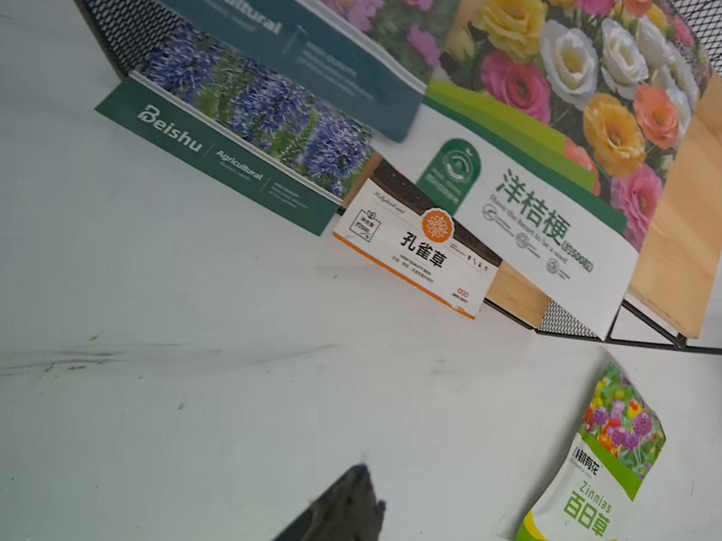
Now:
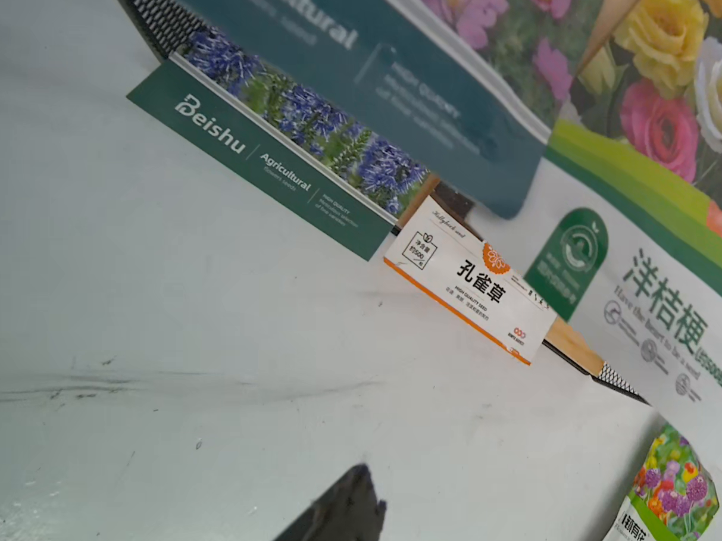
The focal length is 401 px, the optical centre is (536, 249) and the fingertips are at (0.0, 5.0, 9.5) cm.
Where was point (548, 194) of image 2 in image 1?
[428, 128]
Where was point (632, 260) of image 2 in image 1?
[502, 177]
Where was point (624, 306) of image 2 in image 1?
[498, 208]
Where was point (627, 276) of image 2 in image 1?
[499, 188]
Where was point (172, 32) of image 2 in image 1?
[131, 53]
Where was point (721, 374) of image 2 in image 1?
[585, 260]
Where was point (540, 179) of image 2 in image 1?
[420, 117]
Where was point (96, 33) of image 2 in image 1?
[66, 60]
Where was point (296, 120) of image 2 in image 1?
[244, 121]
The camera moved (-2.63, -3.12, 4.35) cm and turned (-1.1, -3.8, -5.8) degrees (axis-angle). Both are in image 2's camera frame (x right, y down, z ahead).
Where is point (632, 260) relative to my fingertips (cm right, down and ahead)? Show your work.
In image 1: (502, 177)
Lens distortion: small
Without the rotation = (502, 177) rotated by (1.1, 3.8, 5.8) degrees = (536, 168)
Disparity in x = 536 - 632 = -96 px
Pixels from centre = 536 - 536 = 0 px
Depth = (focal length * move right - pixels from centre * move ahead) / disparity = (401 * (-2.63) - 0 * 4.35) / (-96) = (-1054.63 - 0) / (-96) = -1054.63 / (-96) = 11.0 cm
Right of the camera = (x - centre x) * depth / focal length = (632 - 536) * 11.0 / 401 = 2.6 cm
Down from the camera = (y - centre y) * depth / focal length = (260 - 249) * 11.0 / 401 = 0.3 cm
From the fingertips = (right, down, depth) - fingertips = (2.6, 0.3, 11.0) - (0.0, 5.0, 9.5) = (2.6, -4.7, 1.5) cm
Between the fingers? no
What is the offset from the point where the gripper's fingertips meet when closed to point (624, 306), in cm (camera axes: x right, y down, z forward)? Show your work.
In image 1: (498, 208)
Lens distortion: small
Without the rotation = (498, 208) rotated by (1.1, 3.8, 5.8) degrees = (529, 198)
Disparity in y = 198 - 306 = -108 px
Pixels from centre = 198 - 249 = -51 px
Depth = (focal length * move down - pixels from centre * move ahead) / disparity = (401 * (-3.12) - (-51) * 4.35) / (-108) = (-1251.12 - (-221.85)) / (-108) = -1029.27 / (-108) = 9.5 cm
Right of the camera = (x - centre x) * depth / focal length = (624 - 536) * 9.5 / 401 = 2.1 cm
Down from the camera = (y - centre y) * depth / focal length = (306 - 249) * 9.5 / 401 = 1.4 cm
From the fingertips = (right, down, depth) - fingertips = (2.1, 1.4, 9.5) - (0.0, 5.0, 9.5) = (2.1, -3.6, 0.0) cm
Between the fingers? no
